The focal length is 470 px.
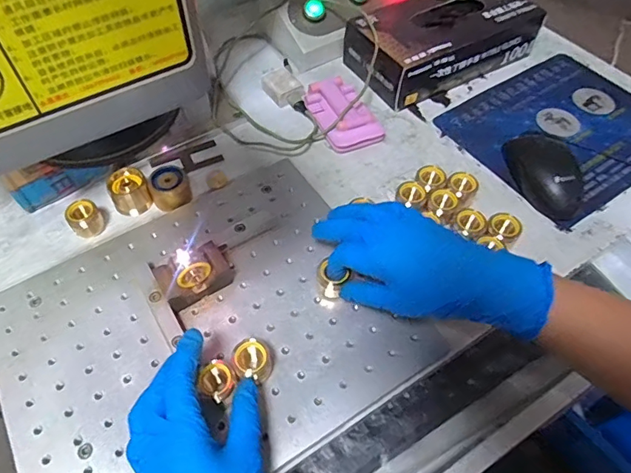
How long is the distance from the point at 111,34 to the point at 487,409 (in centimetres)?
45.1

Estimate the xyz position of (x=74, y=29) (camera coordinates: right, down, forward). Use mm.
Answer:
(-77, -66, 143)

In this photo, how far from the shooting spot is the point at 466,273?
35.6 centimetres

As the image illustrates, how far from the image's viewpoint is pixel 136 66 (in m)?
0.165

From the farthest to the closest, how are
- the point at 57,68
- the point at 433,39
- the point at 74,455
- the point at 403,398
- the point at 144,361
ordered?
the point at 433,39
the point at 403,398
the point at 144,361
the point at 74,455
the point at 57,68

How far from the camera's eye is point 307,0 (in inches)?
24.13

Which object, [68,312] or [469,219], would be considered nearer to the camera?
[68,312]

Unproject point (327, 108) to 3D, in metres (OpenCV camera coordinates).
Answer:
(0.014, -0.156, 0.573)

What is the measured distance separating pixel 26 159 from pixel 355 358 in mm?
307

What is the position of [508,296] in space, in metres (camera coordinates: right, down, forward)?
(0.132, 0.042, 0.339)

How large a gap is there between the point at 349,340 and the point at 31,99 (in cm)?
32.3

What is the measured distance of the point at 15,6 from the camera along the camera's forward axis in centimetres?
12.9

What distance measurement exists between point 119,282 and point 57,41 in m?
0.332

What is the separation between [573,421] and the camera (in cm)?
59.4

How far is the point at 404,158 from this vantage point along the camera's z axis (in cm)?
54.6

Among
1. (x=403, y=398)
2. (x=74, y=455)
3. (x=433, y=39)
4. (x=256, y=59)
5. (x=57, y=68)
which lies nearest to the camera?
(x=57, y=68)

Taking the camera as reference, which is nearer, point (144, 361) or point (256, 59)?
point (144, 361)

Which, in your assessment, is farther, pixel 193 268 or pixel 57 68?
pixel 193 268

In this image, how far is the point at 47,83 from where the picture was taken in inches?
5.92

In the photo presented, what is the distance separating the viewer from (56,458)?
0.353 m

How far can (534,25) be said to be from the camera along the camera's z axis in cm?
62.2

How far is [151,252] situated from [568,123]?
1.643ft

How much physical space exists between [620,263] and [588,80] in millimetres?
239
